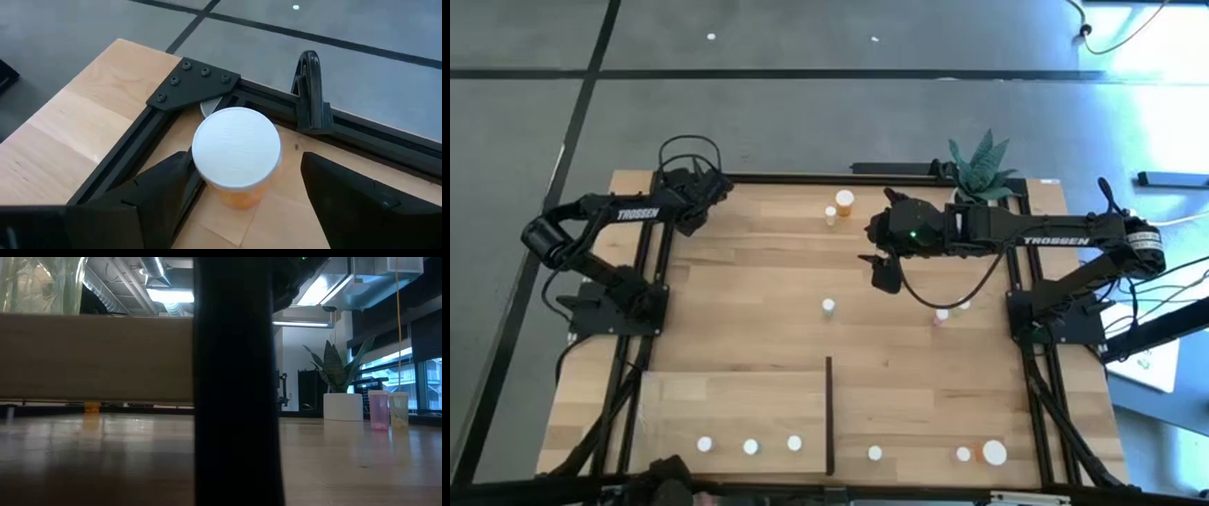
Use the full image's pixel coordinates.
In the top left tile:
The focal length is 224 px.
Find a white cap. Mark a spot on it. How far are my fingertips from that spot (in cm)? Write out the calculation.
Where the fingertips would meet: at (243, 165), depth ≈ 11.0 cm
White cap: at (236, 147), depth ≈ 11.5 cm
Ahead = object depth - fingertip depth = 11.5 - 11.0 = 0.5 cm
Right of the fingertips ≈ -0.3 cm
Down from the fingertips ≈ -0.9 cm
Distance = √(ahead² + right² + down²) = √(0.5² + (-0.3)² + (-0.9)²) = 1.1 cm
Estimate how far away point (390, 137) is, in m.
0.16
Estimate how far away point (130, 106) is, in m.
0.22
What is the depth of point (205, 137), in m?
0.12
